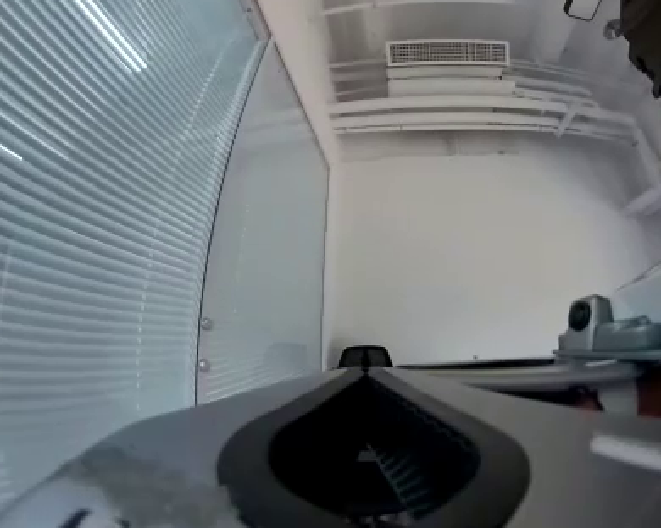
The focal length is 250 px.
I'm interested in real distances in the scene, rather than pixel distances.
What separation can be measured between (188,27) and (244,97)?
342 mm

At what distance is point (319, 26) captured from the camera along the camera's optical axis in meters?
1.52

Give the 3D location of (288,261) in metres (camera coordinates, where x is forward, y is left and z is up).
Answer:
(1.300, 0.211, 0.011)

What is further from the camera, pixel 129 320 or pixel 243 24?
pixel 243 24

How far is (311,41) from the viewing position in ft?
4.63

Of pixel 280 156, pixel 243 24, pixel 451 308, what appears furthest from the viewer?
pixel 451 308

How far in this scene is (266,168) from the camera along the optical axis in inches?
41.77

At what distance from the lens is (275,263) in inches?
45.70

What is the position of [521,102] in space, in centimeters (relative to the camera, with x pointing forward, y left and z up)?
(145.8, -151.0, 128.1)

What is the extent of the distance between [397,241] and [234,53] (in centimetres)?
162.9

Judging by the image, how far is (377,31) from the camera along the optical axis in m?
1.57

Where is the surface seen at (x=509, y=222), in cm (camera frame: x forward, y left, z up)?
(179.2, -147.8, 32.2)

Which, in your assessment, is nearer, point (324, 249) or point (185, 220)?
point (185, 220)

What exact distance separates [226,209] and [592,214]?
285.5 cm

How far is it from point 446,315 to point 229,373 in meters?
1.55

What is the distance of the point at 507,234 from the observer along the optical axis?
1.78 metres

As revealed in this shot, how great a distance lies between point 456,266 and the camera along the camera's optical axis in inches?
72.01

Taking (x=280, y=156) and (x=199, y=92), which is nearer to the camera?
(x=199, y=92)

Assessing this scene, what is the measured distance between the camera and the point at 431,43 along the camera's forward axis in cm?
132.9

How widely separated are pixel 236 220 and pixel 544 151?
2724 millimetres

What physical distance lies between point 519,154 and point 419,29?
1456mm

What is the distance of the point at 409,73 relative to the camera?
1539 mm

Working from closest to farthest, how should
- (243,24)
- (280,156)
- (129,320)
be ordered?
1. (129,320)
2. (243,24)
3. (280,156)
